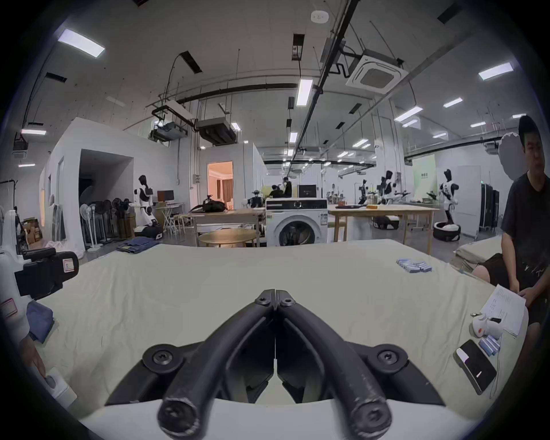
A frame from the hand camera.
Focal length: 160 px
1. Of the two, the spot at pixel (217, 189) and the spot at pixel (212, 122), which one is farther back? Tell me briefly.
The spot at pixel (217, 189).
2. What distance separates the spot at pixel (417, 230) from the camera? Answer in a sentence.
It's 337 cm away.
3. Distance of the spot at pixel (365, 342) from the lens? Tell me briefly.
Maybe 25 cm.
